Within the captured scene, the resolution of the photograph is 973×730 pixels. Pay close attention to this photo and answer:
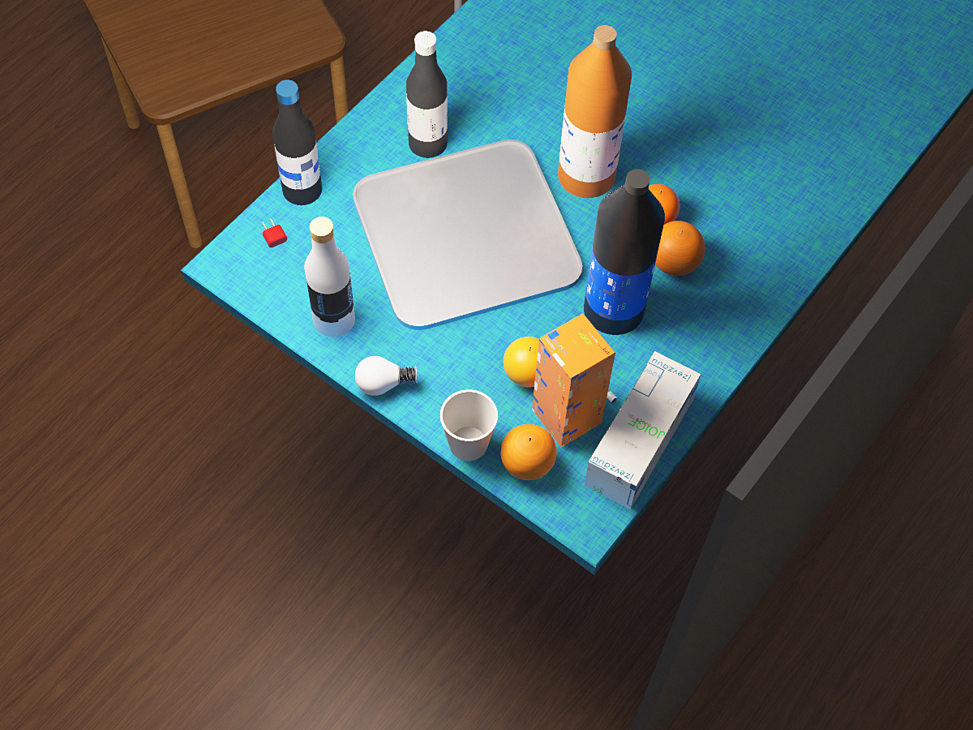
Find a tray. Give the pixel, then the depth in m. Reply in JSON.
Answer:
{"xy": [465, 234], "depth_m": 2.135}

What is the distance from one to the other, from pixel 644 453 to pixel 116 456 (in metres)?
1.460

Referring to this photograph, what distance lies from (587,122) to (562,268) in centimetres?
22.0

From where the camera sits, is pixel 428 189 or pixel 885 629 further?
pixel 885 629

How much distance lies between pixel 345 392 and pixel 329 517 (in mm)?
938

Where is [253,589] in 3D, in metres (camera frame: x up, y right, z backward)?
(-0.442, -0.459, -2.836)

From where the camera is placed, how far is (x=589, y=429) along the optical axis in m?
1.978

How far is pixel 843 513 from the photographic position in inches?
115.78

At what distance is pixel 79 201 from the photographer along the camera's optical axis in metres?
3.284

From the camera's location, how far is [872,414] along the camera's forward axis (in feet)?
8.140

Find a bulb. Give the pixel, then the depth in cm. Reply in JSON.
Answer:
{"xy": [381, 375], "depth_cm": 196.1}

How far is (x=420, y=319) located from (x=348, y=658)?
96.4 cm

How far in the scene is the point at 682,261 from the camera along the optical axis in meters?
2.056

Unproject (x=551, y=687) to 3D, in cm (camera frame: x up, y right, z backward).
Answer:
(-61.6, 12.5, -275.1)

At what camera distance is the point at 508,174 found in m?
2.190

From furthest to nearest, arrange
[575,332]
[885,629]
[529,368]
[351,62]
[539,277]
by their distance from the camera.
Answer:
[351,62] → [885,629] → [539,277] → [529,368] → [575,332]

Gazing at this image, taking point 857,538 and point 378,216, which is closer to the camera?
point 378,216

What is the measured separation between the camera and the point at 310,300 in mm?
1989

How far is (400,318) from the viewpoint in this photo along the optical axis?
2051 mm
